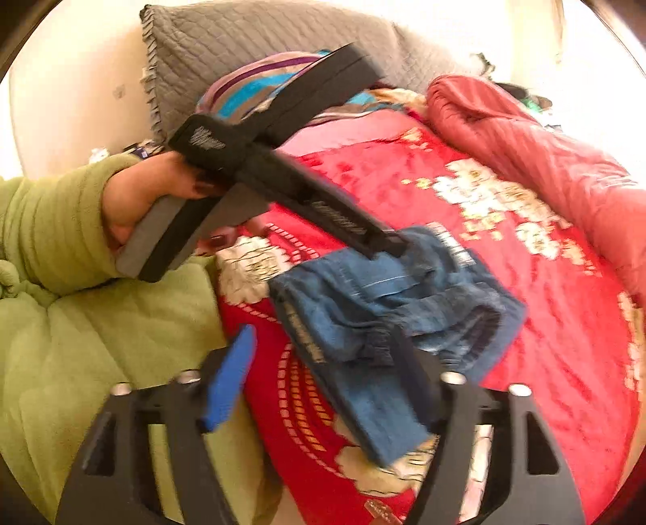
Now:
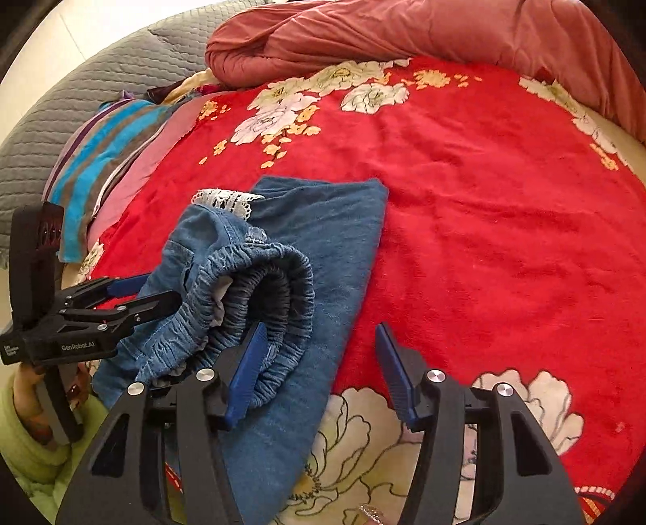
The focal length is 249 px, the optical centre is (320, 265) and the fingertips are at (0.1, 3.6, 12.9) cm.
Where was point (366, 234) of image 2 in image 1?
[513, 331]
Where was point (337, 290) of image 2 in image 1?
[493, 348]
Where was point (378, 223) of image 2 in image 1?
[517, 329]
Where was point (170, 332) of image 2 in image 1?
[426, 308]
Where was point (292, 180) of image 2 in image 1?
[483, 265]
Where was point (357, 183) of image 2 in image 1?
[519, 300]
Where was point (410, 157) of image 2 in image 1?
[542, 304]
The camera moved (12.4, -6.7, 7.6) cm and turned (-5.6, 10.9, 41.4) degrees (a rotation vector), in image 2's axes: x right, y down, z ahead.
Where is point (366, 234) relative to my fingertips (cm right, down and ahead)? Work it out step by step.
In image 1: (513, 331)
Lens distortion: too large to triangulate
Estimated depth ≈ 15.4 cm
Right of the camera = (x - centre x) × depth / focal length = (366 - 320) × 15.4 / 249 = 2.8 cm
Down from the camera = (y - centre y) × depth / focal length = (234 - 265) × 15.4 / 249 = -1.9 cm
From the fingertips = (right, down, depth) - fingertips = (2.8, -1.9, 15.4) - (0.1, 3.6, 12.9) = (2.7, -5.5, 2.5) cm
If I closed now, would that point be between the fingertips? no
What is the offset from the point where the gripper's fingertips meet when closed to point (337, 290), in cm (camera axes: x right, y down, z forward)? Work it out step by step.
In image 1: (493, 348)
Lens distortion: too large to triangulate
Estimated depth ≈ 14.1 cm
Right of the camera = (x - centre x) × depth / focal length = (337 - 320) × 14.1 / 249 = 1.0 cm
Down from the camera = (y - centre y) × depth / focal length = (290 - 265) × 14.1 / 249 = 1.4 cm
From the fingertips = (right, down, depth) - fingertips = (1.0, 1.4, 14.1) - (0.1, 3.6, 12.9) = (0.9, -2.2, 1.2) cm
If I closed now, would that point be between the fingertips? no
